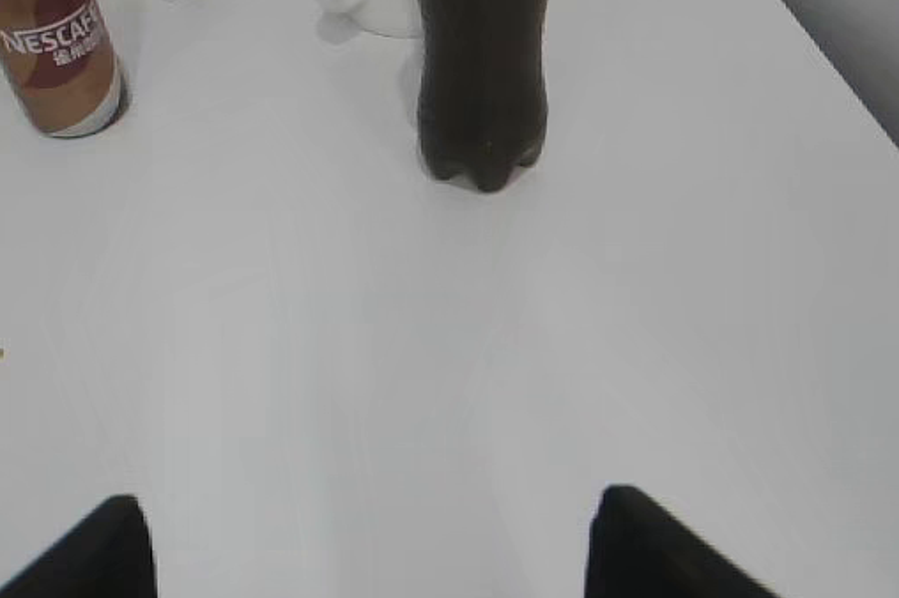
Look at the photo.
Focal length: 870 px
in gripper-cam coordinates, is the dark cola bottle at (x=482, y=82) an up move or a down move?
up
if the hand moves 9.5 cm straight ahead, does it still fall short of the dark cola bottle at (x=482, y=82)
yes
Do we move right or left to line up with the dark cola bottle at (x=482, y=82)?
right
